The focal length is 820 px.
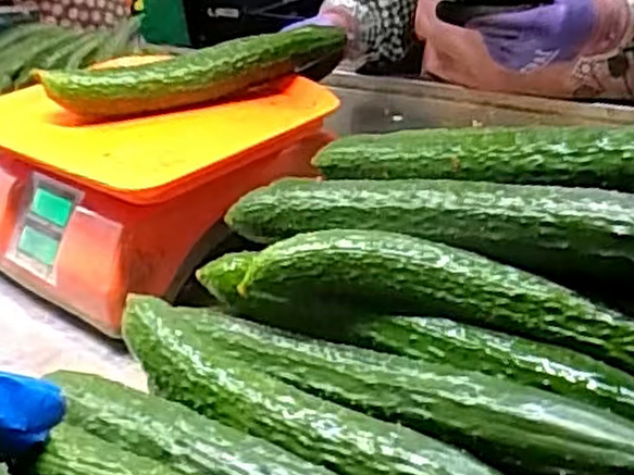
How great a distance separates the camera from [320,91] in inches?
26.54

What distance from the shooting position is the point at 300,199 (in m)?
0.455

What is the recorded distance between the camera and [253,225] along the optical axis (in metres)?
0.483

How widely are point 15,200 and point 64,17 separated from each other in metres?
0.958

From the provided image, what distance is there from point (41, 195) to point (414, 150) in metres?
0.340

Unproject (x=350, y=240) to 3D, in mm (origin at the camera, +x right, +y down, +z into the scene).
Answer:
(17, 1, 402)

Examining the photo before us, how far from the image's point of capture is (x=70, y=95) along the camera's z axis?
0.679 meters

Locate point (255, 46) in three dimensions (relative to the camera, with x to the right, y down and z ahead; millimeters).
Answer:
(-52, -163, 689)

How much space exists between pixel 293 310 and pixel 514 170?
138mm

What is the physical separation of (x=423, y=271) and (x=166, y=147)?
11.79 inches

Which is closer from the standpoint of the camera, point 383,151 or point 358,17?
point 383,151

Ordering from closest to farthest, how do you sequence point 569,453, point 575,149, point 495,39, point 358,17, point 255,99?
point 569,453 → point 575,149 → point 495,39 → point 255,99 → point 358,17

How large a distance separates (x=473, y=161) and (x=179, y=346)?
0.181 m

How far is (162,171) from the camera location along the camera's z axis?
595 mm

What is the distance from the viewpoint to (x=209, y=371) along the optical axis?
389mm

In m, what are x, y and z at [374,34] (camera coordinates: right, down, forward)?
(0.070, -0.246, 0.972)

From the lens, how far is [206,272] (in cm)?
47.5

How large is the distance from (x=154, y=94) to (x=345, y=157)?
243 mm

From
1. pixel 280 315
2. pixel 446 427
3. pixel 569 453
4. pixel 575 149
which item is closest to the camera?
pixel 569 453

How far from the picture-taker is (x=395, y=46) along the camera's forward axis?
101.6 centimetres

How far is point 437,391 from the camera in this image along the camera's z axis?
1.131ft

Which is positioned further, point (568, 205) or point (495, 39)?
point (495, 39)

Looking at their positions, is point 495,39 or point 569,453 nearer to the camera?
point 569,453
